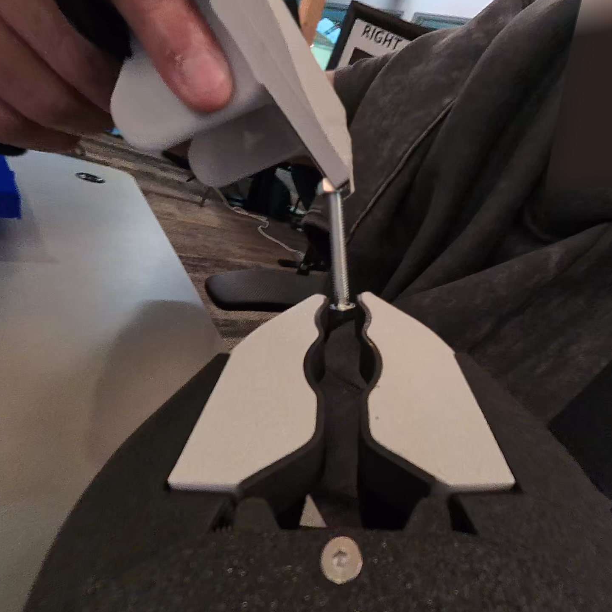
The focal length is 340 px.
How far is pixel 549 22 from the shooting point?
24.0cm

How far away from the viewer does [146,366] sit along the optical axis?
27.5cm

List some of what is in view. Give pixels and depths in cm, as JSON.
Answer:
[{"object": "dark shirt", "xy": [534, 223], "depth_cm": 26.7}, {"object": "grey table", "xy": [49, 311], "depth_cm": 29.2}, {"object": "long bolt", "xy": [339, 250], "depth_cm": 12.2}, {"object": "small nut", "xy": [343, 307], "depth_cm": 12.4}]

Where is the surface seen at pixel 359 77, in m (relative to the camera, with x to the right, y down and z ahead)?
(0.064, -0.252, 0.388)

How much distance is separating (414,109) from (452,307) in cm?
20.4

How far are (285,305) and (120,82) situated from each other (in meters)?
0.393

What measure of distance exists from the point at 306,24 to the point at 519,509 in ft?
15.205

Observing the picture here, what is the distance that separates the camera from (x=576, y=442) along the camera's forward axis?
18.9 cm

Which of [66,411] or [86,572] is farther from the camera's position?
[66,411]

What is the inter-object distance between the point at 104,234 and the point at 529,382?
0.456 meters

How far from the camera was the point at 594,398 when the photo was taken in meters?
0.189

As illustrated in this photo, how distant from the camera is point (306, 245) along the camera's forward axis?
10.198 ft

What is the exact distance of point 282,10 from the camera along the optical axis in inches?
3.69

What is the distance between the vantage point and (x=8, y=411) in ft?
0.700

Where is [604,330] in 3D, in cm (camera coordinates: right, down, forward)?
(19.8, 1.6, 20.2)

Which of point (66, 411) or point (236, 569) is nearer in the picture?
point (236, 569)

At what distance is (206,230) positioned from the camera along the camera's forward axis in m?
2.463

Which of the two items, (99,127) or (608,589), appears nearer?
(608,589)
